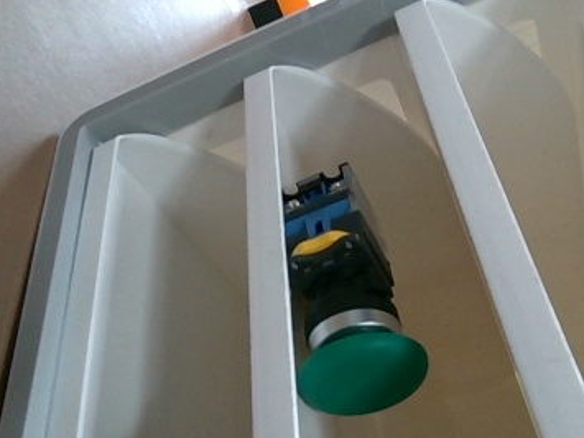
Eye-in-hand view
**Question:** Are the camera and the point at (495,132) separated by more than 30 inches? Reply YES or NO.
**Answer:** NO

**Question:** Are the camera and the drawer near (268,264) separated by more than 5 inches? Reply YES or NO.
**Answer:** YES

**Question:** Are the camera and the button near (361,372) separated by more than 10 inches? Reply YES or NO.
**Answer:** NO

